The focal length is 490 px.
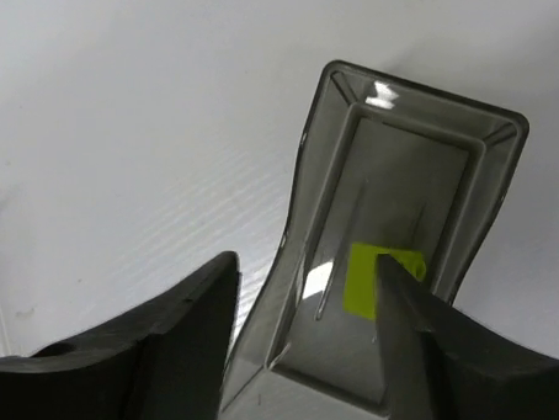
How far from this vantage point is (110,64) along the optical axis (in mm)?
281

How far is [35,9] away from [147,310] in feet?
0.866

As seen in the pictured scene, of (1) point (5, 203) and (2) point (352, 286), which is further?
(1) point (5, 203)

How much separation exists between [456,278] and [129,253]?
0.588 feet

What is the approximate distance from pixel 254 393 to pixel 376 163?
14.0 centimetres

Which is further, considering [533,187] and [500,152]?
[533,187]

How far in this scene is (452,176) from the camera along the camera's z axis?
232mm

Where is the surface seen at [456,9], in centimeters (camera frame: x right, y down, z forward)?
(8.8, -10.0, 23.1)

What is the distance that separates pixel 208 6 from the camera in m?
0.265

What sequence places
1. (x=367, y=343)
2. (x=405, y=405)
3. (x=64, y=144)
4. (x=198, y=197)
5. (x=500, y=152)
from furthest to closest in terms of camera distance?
(x=64, y=144)
(x=198, y=197)
(x=367, y=343)
(x=500, y=152)
(x=405, y=405)

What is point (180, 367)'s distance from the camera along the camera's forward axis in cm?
9.3

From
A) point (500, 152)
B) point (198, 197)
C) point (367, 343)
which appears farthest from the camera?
point (198, 197)

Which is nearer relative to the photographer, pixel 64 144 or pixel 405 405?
pixel 405 405

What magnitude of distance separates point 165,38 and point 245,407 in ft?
0.679

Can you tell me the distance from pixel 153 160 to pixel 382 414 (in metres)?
0.184

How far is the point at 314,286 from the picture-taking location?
253mm

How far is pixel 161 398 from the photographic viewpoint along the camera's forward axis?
0.083 meters

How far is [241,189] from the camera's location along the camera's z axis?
0.263 metres

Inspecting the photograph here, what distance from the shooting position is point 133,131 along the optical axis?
0.279 meters

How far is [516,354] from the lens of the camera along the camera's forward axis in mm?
71

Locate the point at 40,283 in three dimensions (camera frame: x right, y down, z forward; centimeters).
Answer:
(-14.1, 4.4, 29.8)

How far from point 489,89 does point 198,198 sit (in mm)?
162

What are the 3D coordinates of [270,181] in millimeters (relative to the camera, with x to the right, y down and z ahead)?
(-4, -15, 259)
